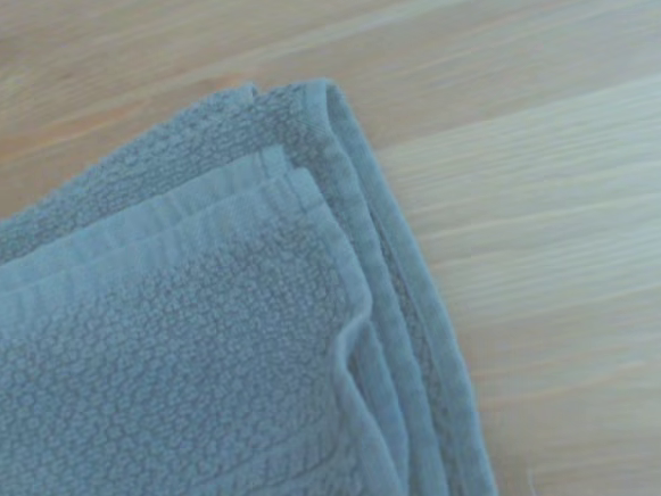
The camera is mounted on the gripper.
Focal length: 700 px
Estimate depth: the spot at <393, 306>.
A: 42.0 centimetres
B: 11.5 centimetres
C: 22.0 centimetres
C: 22.0 centimetres
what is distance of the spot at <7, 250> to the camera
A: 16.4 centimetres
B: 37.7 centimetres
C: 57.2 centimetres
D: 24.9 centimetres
D: 24.9 centimetres
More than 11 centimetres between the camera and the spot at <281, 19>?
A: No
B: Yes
B: Yes
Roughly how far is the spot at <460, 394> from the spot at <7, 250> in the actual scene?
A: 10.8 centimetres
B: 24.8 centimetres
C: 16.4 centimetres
C: 16.4 centimetres
